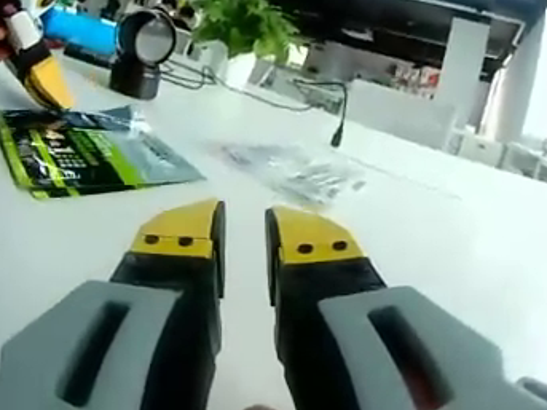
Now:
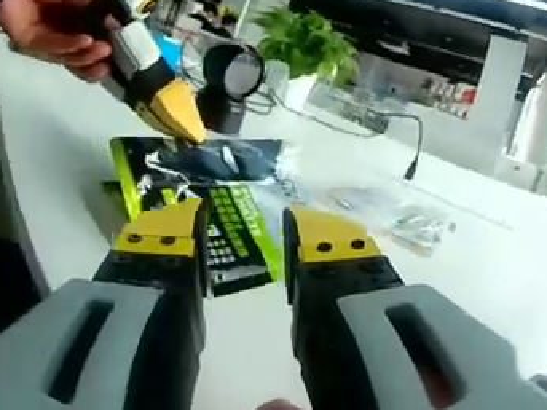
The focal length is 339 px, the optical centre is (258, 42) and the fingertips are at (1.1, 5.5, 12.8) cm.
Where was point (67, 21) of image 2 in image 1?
out of view
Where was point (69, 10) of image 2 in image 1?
out of view
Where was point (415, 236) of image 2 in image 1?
[308, 190]
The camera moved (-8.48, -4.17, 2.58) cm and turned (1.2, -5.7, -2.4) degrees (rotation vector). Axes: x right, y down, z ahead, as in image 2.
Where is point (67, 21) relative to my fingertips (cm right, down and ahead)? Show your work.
In image 1: out of view, so can't triangulate
Estimated depth: about 23.5 cm
Right of the camera: about -14.9 cm
Down from the camera: about -1.6 cm
From the fingertips = (right, down, depth) - fingertips = (-14.9, -1.6, 23.5) - (1.1, 5.5, 12.8) = (-16.0, -7.1, 10.7) cm
Would closing now pinch that exact spot? no
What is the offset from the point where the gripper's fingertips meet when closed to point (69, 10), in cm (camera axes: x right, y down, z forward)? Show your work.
In image 1: out of view, so can't triangulate
Estimated depth: about 23.4 cm
Right of the camera: about -14.7 cm
Down from the camera: about -2.5 cm
From the fingertips = (right, down, depth) - fingertips = (-14.7, -2.5, 23.4) - (1.1, 5.5, 12.8) = (-15.8, -8.0, 10.6) cm
Would closing now pinch that exact spot? no
